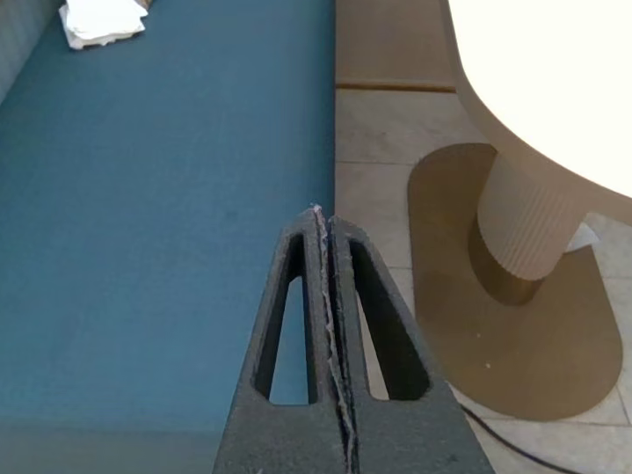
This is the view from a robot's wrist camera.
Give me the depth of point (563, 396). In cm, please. ~103 cm
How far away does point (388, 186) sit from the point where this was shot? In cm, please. ~133 cm
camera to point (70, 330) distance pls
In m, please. ~0.61 m
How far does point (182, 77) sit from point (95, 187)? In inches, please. ~10 in
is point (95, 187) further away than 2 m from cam no
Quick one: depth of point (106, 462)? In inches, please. ~25 in
